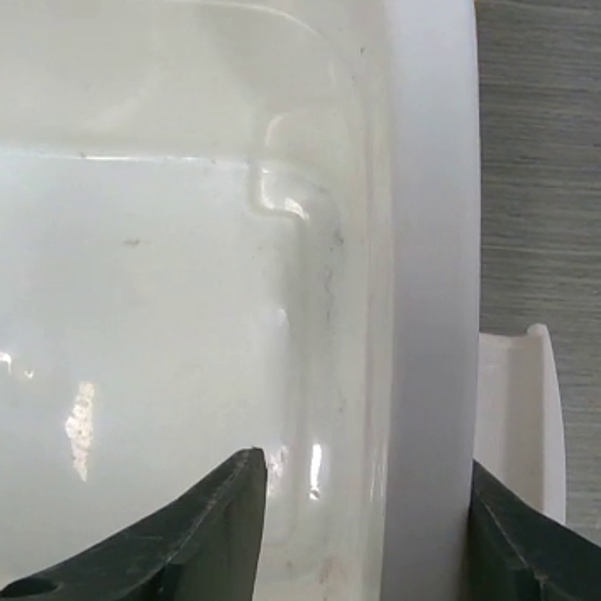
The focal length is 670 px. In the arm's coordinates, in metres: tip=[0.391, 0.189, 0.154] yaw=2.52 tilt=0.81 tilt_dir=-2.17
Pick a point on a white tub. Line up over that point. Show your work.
White tub: at (154, 229)
Going straight down, the gripper lands at: (365, 410)
Gap right in the picture ~ -0.088 m
Gap up in the picture ~ 0.077 m
Picture right, in the arm's axes = (cos(yaw), sin(yaw)) = (cos(2.52), sin(2.52)) = (-0.813, 0.582)
Picture up, in the arm's axes = (-sin(yaw), cos(yaw)) = (-0.582, -0.813)
Move = gap right * picture right + gap up * picture up = -0.088 * (-0.813, 0.582) + 0.077 * (-0.582, -0.813) = (0.027, -0.114) m
Target = tip + move = (0.391, 0.189) + (0.027, -0.114) = (0.418, 0.075) m
Distance to move = sqrt(0.027**2 + (-0.114)**2) = 0.117 m
Lined up before moving (within 0.02 m)? 0.117 >= 0.02, so no
